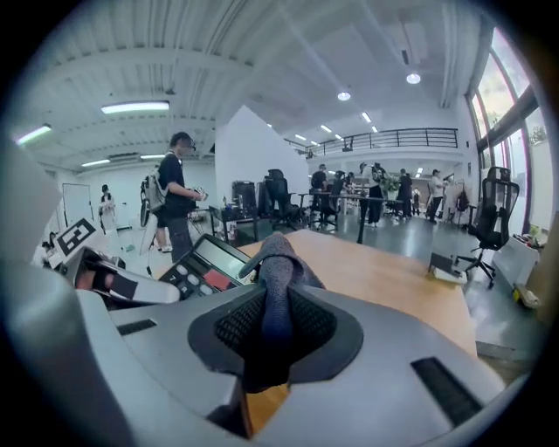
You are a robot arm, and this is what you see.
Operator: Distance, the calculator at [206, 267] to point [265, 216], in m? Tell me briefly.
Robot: 3.60 m
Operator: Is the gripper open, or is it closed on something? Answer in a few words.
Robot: Closed on a dark fabric item
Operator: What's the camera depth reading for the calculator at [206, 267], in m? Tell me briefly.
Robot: Roughly 0.16 m.
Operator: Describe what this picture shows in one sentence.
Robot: A fisheye view from a gripper holding a dark piece of fabric over a wooden table, in a bright, white-ceilinged workspace with people and office chairs in the background.
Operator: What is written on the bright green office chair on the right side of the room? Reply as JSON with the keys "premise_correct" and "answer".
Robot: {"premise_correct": false, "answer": "The office chair on the right is black, not bright green, and no writing can be made out on it."}
